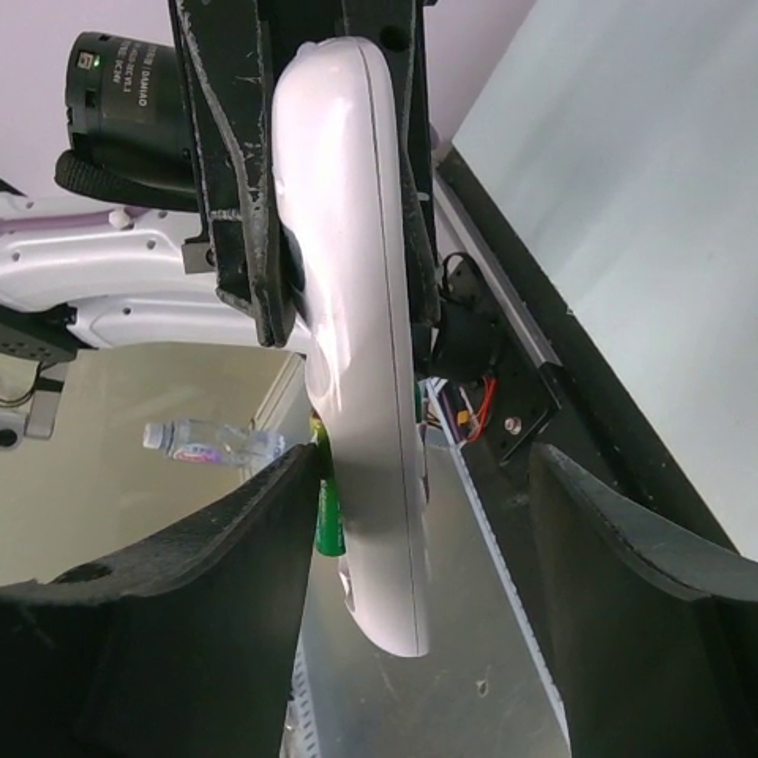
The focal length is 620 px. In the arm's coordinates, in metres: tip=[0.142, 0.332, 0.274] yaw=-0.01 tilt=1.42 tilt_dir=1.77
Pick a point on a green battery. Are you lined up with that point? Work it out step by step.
Green battery: at (329, 509)
Where the gripper would land if it went straight down: (423, 452)
Error right in the picture ≈ -0.015 m
Error up in the picture ≈ -0.013 m
Picture right, in the arm's axes = (cos(yaw), sin(yaw)) = (cos(-0.01), sin(-0.01)) = (1.000, -0.010)
Picture up, in the arm's axes = (-sin(yaw), cos(yaw)) = (0.010, 1.000)
Move = error right × picture right + error up × picture up = -0.015 × (1.000, -0.010) + (-0.013) × (0.010, 1.000) = (-0.015, -0.013) m
Goal = tip + move = (0.142, 0.332) + (-0.015, -0.013) = (0.127, 0.319) m
Length of the move = √((-0.015)² + (-0.013)²) = 0.01985 m
Lined up (within 0.02 m)? 0.01985 < 0.02, so yes
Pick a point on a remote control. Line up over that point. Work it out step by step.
Remote control: at (359, 316)
Where the gripper would land if it went straight down: (423, 452)
Error right in the picture ≈ 0.030 m (measured parallel to the ground, though from here the point appears left of the landing spot)
Error up in the picture ≈ 0.011 m
Picture right, in the arm's axes = (cos(yaw), sin(yaw)) = (cos(-0.01), sin(-0.01)) = (1.000, -0.010)
Picture up, in the arm's axes = (-sin(yaw), cos(yaw)) = (0.010, 1.000)
Move = error right × picture right + error up × picture up = 0.030 × (1.000, -0.010) + 0.011 × (0.010, 1.000) = (0.030, 0.011) m
Goal = tip + move = (0.142, 0.332) + (0.030, 0.011) = (0.172, 0.343) m
Length of the move = √(0.030² + 0.011²) = 0.032 m
Already lined up (within 0.02 m)? 0.032 ≥ 0.02, so no
